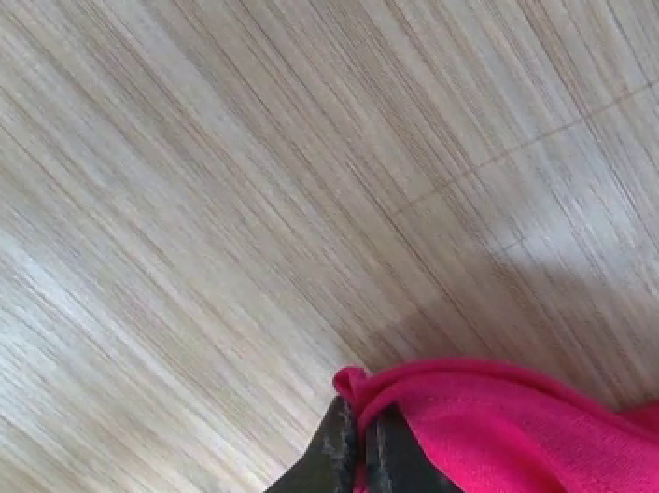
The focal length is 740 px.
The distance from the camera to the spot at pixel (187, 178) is 0.139 m.
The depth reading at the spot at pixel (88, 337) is 0.160 m.
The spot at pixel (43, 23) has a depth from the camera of 0.129 m.
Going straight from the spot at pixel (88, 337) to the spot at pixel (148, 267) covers 0.024 m.
